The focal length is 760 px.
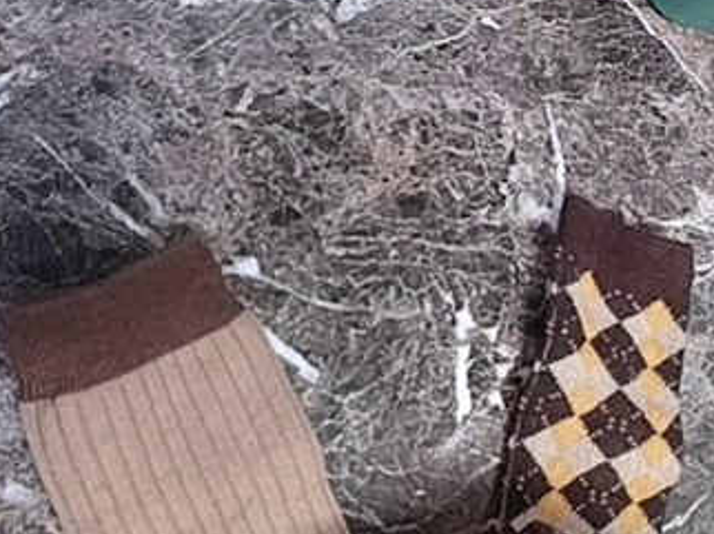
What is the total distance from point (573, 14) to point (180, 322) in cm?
21.3

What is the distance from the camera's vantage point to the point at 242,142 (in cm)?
24.3

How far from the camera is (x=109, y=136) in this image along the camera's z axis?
227 mm

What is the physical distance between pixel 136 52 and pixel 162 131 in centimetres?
2.9

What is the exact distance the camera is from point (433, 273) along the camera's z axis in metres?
0.263

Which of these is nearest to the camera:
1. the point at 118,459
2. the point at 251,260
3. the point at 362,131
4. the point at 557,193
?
the point at 118,459

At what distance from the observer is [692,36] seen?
342mm

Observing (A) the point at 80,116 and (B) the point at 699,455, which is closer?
(A) the point at 80,116

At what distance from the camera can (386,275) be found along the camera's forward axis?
0.256 m

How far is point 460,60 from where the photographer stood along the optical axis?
282 millimetres

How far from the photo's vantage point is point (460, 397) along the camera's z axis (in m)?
0.259

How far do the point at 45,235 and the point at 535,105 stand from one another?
0.623ft

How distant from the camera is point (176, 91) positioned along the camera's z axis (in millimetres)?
237

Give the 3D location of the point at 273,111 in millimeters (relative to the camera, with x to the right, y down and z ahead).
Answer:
(-27, -52, 250)

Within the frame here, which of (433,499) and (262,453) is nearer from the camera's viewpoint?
(262,453)

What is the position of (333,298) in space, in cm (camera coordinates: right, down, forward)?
(-0.8, 1.0, 24.7)

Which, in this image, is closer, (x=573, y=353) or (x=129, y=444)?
(x=129, y=444)

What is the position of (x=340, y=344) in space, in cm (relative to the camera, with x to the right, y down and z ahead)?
(-0.5, 2.5, 24.5)

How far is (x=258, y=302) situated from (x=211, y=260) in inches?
0.80

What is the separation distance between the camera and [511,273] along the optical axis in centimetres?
27.5

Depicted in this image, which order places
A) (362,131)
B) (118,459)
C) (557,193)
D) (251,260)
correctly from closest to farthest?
1. (118,459)
2. (251,260)
3. (362,131)
4. (557,193)

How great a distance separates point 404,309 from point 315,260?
35mm

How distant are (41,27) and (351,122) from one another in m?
0.110
